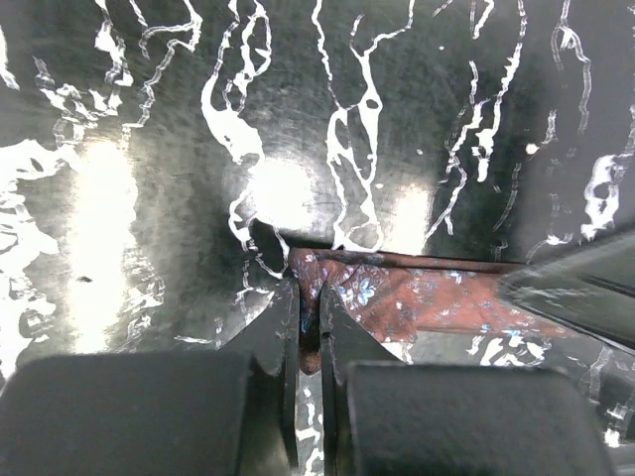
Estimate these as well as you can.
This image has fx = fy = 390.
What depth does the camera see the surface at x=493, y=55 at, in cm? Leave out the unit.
18.9
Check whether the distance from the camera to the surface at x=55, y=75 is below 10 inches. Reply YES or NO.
YES
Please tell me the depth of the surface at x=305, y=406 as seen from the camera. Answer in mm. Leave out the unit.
202
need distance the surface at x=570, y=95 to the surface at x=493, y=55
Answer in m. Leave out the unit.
0.054
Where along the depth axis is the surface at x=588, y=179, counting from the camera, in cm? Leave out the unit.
22.4
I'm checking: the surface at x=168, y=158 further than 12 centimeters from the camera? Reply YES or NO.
YES
